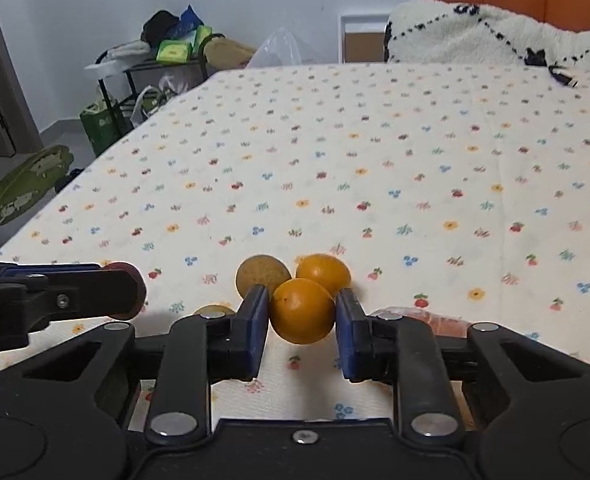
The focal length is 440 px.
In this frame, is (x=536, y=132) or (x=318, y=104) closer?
(x=536, y=132)

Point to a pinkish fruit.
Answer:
(449,327)

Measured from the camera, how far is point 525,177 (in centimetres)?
25.2

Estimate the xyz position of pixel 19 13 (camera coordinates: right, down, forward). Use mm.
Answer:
(-1606, -1245, 1956)

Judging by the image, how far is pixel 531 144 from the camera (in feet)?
0.914

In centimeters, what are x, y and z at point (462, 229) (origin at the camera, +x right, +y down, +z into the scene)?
(8.9, -0.4, 22.8)

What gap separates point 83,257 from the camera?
0.264m

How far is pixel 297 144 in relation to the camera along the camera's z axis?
332mm

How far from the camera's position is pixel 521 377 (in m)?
0.068

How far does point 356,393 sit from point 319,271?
56 mm

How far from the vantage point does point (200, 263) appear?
243mm

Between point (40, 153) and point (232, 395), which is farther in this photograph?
point (40, 153)

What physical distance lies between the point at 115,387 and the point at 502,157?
274 mm

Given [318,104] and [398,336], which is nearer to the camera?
[398,336]

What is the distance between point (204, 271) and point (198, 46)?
164.3 cm

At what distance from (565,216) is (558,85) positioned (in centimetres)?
20.8

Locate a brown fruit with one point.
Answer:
(263, 272)

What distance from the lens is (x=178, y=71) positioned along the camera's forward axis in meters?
1.730

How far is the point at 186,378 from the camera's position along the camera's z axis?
7.4 centimetres
